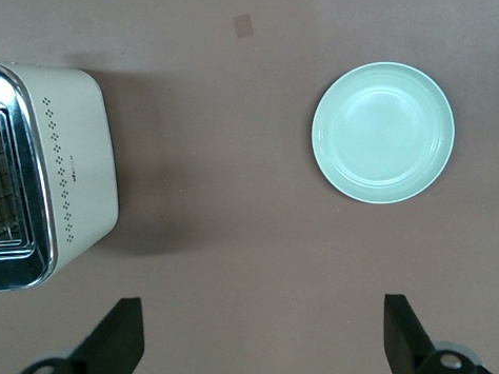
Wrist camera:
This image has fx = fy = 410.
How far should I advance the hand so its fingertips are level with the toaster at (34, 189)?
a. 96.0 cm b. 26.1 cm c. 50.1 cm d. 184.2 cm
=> b
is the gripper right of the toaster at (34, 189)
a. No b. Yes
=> b
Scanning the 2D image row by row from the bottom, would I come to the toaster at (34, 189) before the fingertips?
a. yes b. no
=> b
